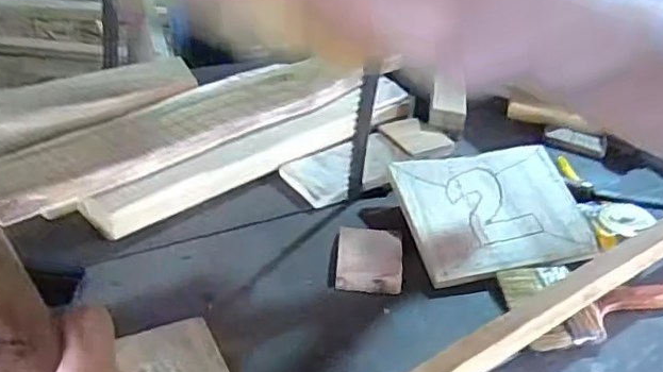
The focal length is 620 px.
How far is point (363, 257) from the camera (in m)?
0.576
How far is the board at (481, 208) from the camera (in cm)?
61.8
